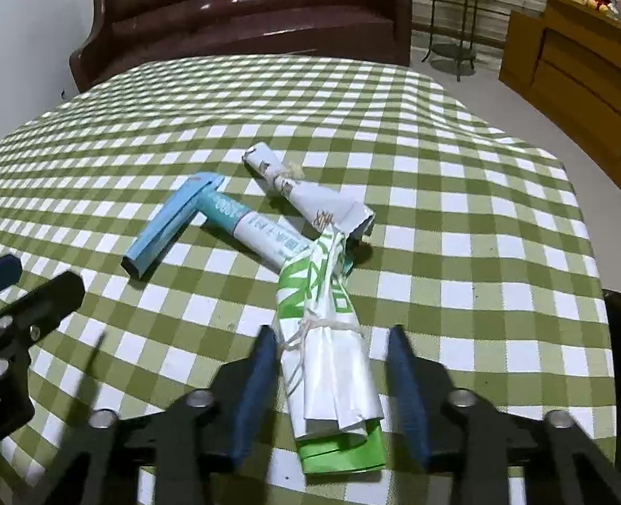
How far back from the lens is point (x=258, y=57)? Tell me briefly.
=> Around 41.6 centimetres.
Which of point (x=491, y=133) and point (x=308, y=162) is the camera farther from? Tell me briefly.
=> Probably point (x=491, y=133).
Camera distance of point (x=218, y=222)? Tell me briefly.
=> Close to 16.7 centimetres.
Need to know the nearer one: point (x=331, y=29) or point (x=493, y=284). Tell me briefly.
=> Point (x=493, y=284) is in front.
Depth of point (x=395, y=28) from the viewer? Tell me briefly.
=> Point (x=395, y=28) sits about 144.4 centimetres away.
